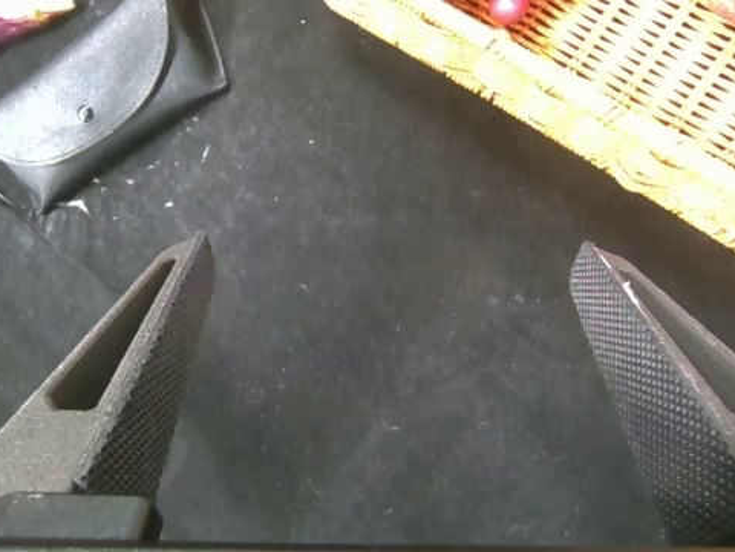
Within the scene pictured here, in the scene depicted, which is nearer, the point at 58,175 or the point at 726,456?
the point at 726,456

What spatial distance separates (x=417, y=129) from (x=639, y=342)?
20.8 cm

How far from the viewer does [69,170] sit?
316mm

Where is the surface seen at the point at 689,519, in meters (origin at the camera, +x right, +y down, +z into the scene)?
(0.051, 0.038, 0.079)

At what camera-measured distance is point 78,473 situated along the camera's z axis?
0.068m

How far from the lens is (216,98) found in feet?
1.019

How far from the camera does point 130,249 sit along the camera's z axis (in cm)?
32.2

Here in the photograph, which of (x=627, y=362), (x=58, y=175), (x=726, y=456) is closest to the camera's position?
(x=726, y=456)

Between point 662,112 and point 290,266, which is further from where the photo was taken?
point 290,266

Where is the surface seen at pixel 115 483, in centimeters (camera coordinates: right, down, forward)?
(-3.9, 3.2, 7.6)

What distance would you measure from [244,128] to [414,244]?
129 mm

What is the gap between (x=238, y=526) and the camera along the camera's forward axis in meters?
0.298

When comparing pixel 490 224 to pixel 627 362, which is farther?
pixel 490 224

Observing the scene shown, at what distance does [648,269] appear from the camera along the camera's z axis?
24.9cm

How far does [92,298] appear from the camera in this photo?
12.87 inches

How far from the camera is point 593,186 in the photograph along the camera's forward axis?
256 mm

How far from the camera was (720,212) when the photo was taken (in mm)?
216

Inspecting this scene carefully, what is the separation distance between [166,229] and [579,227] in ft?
0.805

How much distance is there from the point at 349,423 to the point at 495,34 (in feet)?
0.684

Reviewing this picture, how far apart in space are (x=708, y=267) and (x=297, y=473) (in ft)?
0.795

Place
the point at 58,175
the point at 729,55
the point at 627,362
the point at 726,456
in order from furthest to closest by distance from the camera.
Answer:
the point at 58,175 > the point at 729,55 > the point at 627,362 > the point at 726,456

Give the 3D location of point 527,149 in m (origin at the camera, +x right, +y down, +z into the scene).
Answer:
(0.084, -0.066, 0.264)

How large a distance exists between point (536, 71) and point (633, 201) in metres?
0.094
